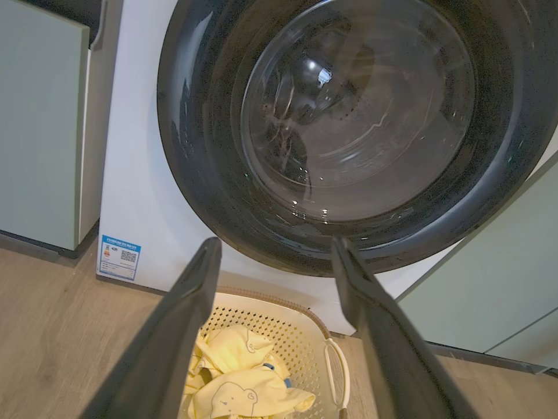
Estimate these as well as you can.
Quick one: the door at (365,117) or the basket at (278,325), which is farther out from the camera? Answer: the basket
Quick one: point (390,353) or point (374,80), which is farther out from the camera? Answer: point (374,80)
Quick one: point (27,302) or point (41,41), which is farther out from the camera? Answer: point (27,302)
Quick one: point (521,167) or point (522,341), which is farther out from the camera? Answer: point (522,341)
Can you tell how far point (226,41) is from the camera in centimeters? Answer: 30.3 cm
